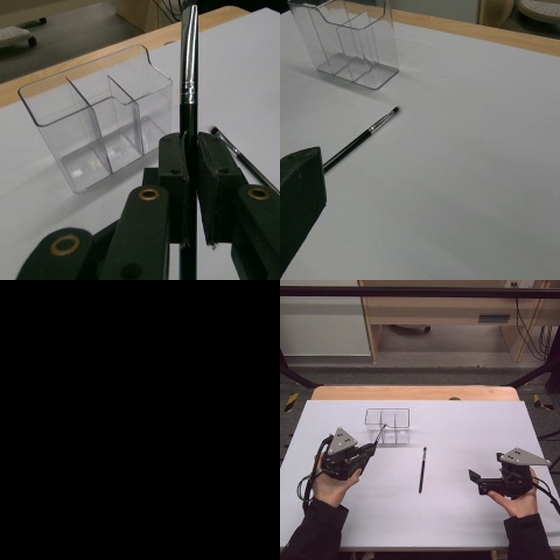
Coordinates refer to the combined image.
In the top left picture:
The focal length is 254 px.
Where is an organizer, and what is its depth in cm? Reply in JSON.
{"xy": [96, 110], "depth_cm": 20.8}
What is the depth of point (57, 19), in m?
1.984
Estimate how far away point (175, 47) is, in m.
0.460
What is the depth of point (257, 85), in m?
0.383
